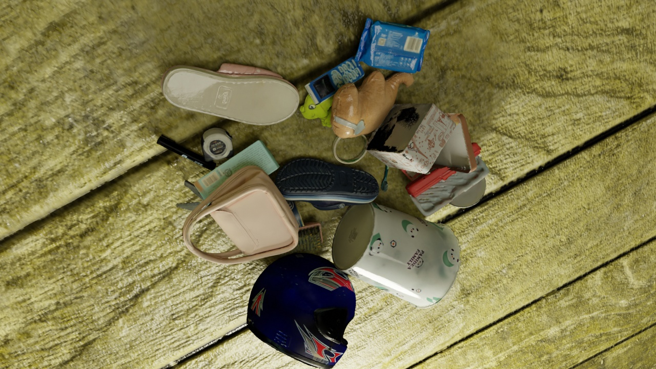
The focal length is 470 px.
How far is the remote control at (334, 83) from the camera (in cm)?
98.8
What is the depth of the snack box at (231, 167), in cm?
101.9
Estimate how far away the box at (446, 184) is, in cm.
115.3
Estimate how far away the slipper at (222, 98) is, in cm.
94.0
